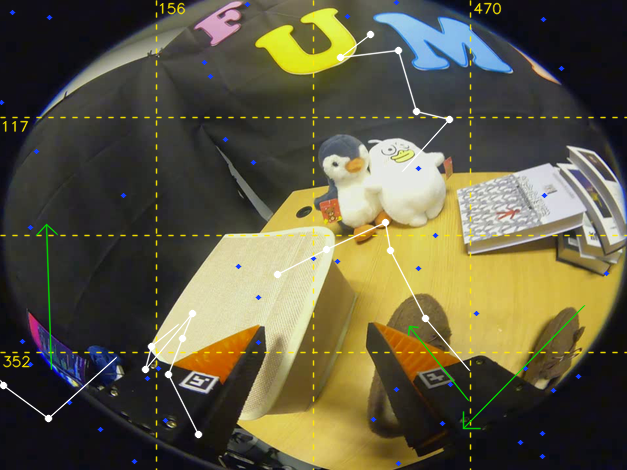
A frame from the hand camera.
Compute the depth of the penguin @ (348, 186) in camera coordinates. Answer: From where the picture was taken, the penguin @ (348, 186) is about 38.9 cm away.
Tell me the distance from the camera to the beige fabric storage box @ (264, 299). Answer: In camera coordinates, the beige fabric storage box @ (264, 299) has a depth of 19.7 cm.
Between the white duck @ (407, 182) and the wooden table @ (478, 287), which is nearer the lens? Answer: Between the wooden table @ (478, 287) and the white duck @ (407, 182), the one more in the foreground is the wooden table.
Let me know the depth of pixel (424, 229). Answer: Pixel (424, 229) lies at roughly 37.9 cm from the camera.
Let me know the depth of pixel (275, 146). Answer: From where the picture was taken, pixel (275, 146) is about 77.9 cm away.
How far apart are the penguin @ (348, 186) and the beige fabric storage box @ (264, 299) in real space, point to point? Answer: Straight-line distance, the penguin @ (348, 186) to the beige fabric storage box @ (264, 299): 28.5 cm.
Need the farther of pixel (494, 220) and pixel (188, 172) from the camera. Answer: In this photo, of pixel (494, 220) and pixel (188, 172), the more distant one is pixel (188, 172).
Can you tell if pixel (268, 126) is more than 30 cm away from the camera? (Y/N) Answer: Y
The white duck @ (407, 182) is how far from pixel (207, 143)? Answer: In the real scene, pixel (207, 143) and the white duck @ (407, 182) are separated by 91.8 cm, point to point.
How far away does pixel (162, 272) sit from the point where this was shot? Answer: Looking through the camera, pixel (162, 272) is about 74.0 cm away.
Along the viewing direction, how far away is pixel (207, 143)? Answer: The image puts pixel (207, 143) at a depth of 83.6 cm.
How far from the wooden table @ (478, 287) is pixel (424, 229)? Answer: The actual distance between pixel (424, 229) and the wooden table @ (478, 287) is close to 17.4 cm.
